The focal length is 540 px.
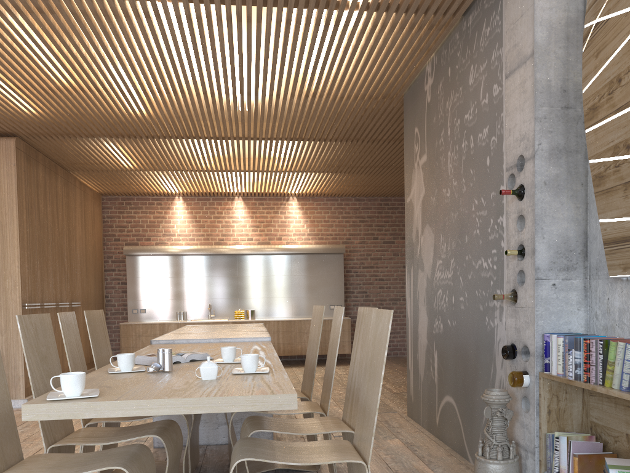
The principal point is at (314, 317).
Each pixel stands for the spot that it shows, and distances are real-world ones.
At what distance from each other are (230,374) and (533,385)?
5.66 ft

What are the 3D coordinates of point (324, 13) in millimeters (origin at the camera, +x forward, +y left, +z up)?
(4282, -76, 2410)

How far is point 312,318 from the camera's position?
4.15 meters

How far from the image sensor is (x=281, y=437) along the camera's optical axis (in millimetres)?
4831

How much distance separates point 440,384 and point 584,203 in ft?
6.58

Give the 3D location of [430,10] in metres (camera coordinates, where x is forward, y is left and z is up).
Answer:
(3.82, -0.82, 2.17)

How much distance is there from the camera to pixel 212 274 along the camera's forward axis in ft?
33.4

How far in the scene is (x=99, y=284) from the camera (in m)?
9.83

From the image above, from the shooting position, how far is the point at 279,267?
10.3m

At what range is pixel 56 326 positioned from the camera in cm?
760

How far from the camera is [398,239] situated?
11.0 meters

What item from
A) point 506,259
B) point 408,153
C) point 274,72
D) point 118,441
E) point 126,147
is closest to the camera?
point 118,441

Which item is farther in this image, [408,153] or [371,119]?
[371,119]

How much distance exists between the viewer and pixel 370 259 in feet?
35.9

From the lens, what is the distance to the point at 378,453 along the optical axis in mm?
4295

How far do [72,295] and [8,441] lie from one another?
21.2ft

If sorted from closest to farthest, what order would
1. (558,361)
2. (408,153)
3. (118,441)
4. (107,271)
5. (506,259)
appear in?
(118,441), (558,361), (506,259), (408,153), (107,271)

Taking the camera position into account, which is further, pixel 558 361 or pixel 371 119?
pixel 371 119

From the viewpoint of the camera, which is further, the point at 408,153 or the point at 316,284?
the point at 316,284

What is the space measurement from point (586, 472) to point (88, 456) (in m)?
2.46

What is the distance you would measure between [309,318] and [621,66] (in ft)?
26.1

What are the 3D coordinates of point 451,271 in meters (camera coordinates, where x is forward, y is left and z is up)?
(4.30, -1.08, 0.37)

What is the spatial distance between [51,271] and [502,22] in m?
6.45
